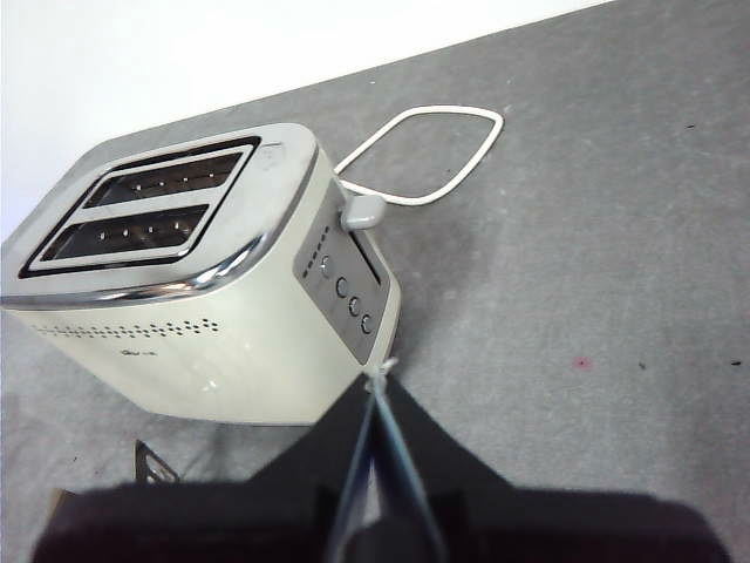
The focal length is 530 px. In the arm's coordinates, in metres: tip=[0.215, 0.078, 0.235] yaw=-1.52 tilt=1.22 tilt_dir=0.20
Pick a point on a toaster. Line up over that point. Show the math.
Toaster: pixel (209, 272)
Where the gripper would land: below the picture
Gap right in the picture ~ -0.116 m
Gap up in the picture ~ 0.128 m
Picture right, in the arm's axes = (cos(yaw), sin(yaw)) = (cos(-1.52), sin(-1.52)) = (0.051, -0.999)
Picture up, in the arm's axes = (-sin(yaw), cos(yaw)) = (0.999, 0.051)
Move = gap right * picture right + gap up * picture up = -0.116 * (0.051, -0.999) + 0.128 * (0.999, 0.051) = (0.122, 0.122) m
New position = tip + move = (0.215, 0.078) + (0.122, 0.122) = (0.337, 0.200) m
Length of the move = sqrt(0.122**2 + 0.122**2) = 0.173 m
Lined up already (within 0.02 m)? 0.173 >= 0.02, so no
